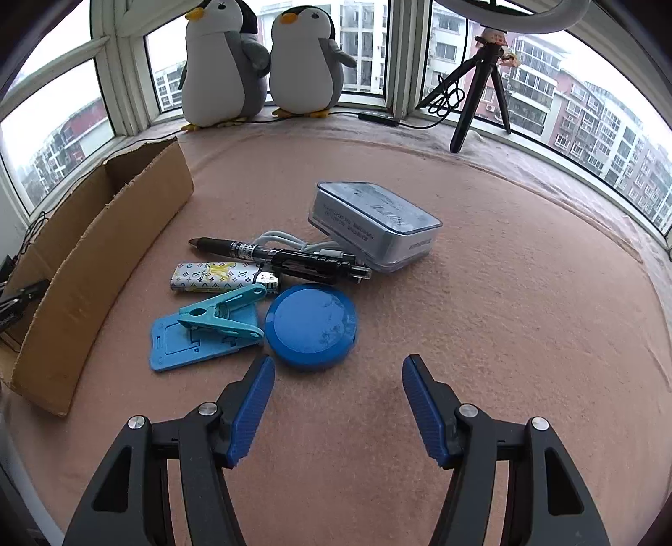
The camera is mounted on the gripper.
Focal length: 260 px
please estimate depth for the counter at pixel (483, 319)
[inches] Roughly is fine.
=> 6
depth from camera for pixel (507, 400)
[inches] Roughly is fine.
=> 5
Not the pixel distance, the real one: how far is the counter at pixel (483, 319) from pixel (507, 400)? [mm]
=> 55
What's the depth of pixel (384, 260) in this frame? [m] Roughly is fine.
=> 0.14
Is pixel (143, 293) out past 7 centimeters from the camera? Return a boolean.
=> true
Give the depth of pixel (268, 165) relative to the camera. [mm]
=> 261
